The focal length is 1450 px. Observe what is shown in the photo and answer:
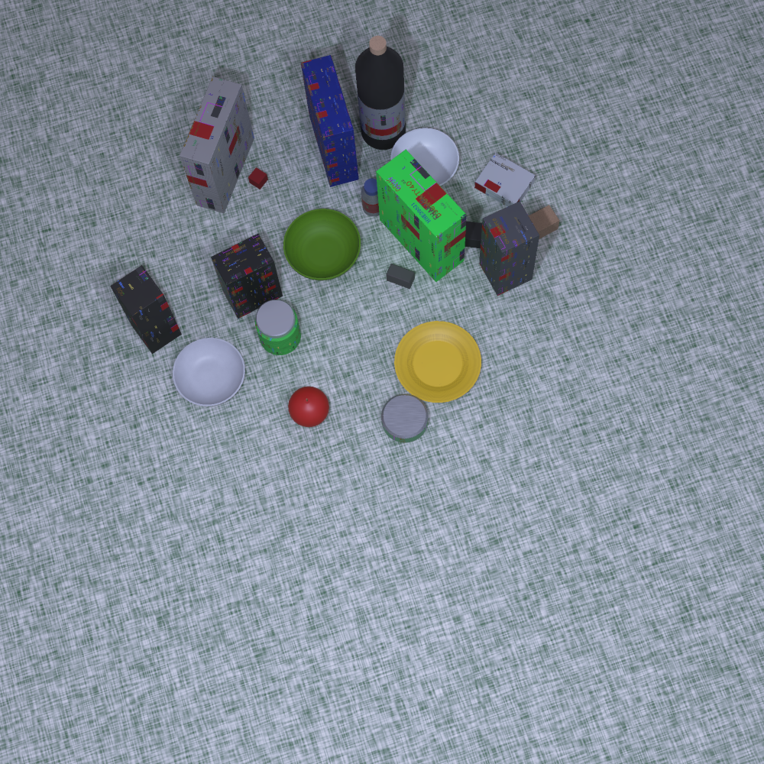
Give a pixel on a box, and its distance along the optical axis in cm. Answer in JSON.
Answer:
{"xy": [504, 180], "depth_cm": 276.1}

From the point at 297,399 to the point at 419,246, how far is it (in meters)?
0.365

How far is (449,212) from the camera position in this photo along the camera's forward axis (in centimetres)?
255.2

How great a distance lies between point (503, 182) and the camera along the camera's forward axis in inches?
108.66

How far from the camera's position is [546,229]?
8.943ft

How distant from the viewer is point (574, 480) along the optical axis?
102.13 inches

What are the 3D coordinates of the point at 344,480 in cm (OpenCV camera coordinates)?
(-6.7, 17.8, 260.8)

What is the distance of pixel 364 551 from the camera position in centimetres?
256.5

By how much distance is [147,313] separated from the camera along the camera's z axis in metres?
2.547

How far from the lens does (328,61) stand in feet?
8.743

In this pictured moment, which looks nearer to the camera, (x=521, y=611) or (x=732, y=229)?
(x=521, y=611)

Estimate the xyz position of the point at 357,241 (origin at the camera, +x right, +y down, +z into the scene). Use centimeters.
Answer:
(-4.5, -26.6, 272.8)

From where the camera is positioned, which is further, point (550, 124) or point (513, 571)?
point (550, 124)

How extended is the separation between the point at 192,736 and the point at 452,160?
117.4 centimetres

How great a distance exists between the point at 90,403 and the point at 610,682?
1.062 meters

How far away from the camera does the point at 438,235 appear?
253.8 cm

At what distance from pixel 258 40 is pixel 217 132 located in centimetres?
38.2
